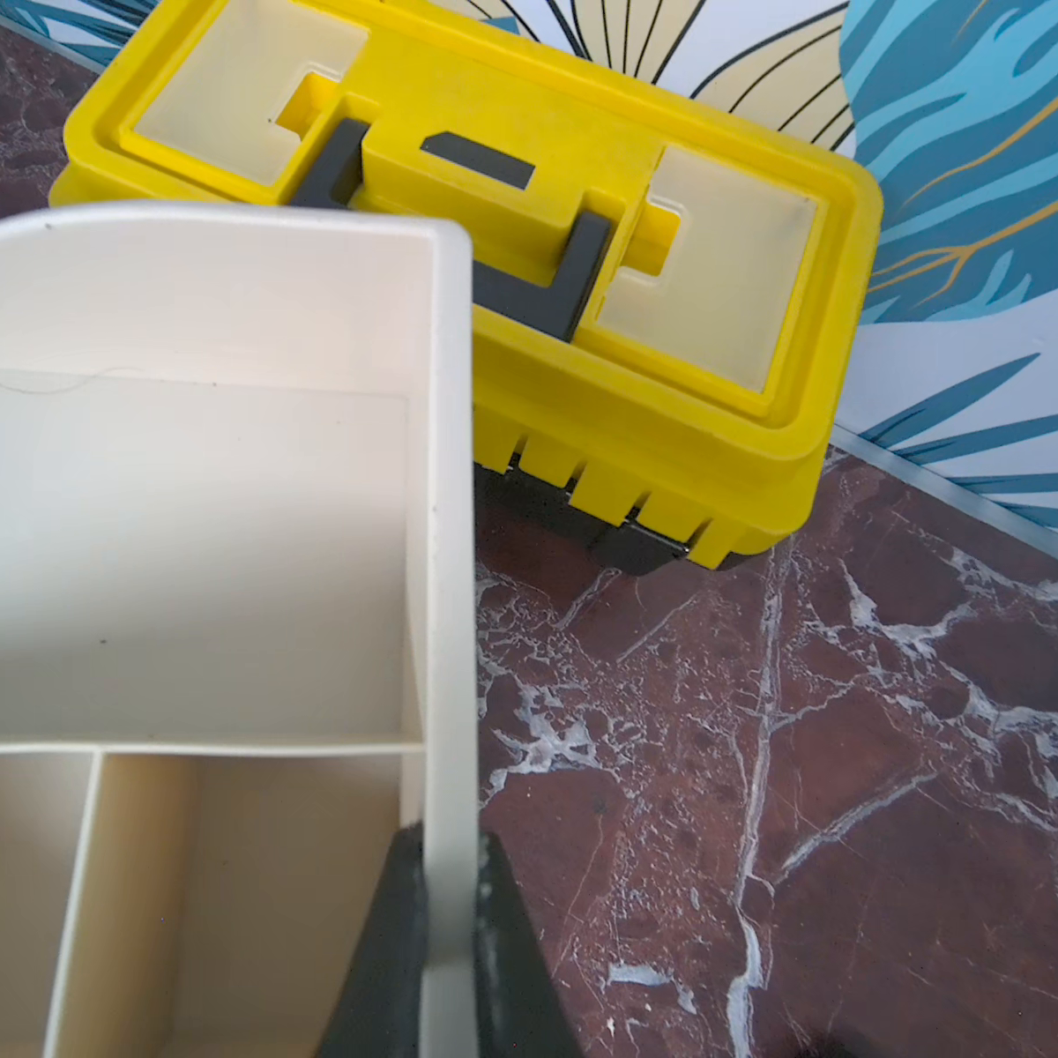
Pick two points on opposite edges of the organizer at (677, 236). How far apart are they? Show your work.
True size ≈ 33.3 cm
Edge pixels: (77, 105), (838, 393)
Size in the image = √((838 − 77)² + (393 − 105)²) = 814 px
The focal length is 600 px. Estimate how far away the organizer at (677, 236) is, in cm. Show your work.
Distance = focal length × true size ÷ size in the image = 600 × 33.3 ÷ 814 = 24.5 cm
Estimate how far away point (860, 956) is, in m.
0.334
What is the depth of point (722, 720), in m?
0.368
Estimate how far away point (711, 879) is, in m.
0.343
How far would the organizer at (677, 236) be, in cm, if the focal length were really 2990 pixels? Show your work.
Distance = focal length × true size ÷ size in the image = 2990 × 33.3 ÷ 814 = 122.3 cm
